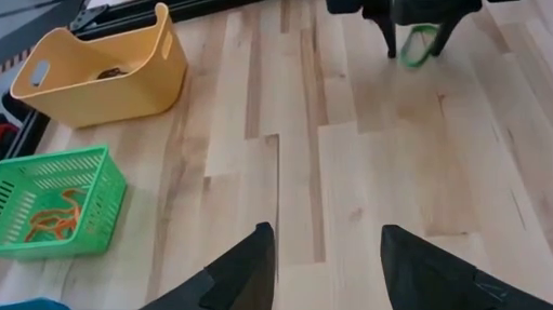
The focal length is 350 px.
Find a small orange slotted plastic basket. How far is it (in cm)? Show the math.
Pixel: (83, 98)
Endpoints: (11, 94), (183, 52)
Size in pixels = sqrt((183 - 11)^2 + (94 - 52)^2) = 177 px
Actual size ≈ 21.8 cm
Depth = focal length * actual size / size in pixels = 350 * 21.8 / 177 = 43.1 cm
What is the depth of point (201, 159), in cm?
40.6
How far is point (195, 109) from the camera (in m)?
0.454
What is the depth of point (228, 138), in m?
0.413
